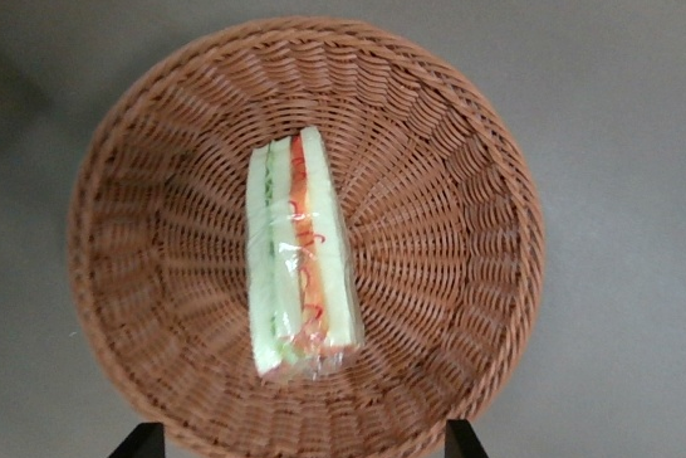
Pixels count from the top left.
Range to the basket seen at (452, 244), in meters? 0.339
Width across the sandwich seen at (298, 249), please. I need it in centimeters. 5.5
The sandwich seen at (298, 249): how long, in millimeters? 146
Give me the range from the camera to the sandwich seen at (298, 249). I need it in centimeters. 25.6
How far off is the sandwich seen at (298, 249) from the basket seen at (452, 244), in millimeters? 126
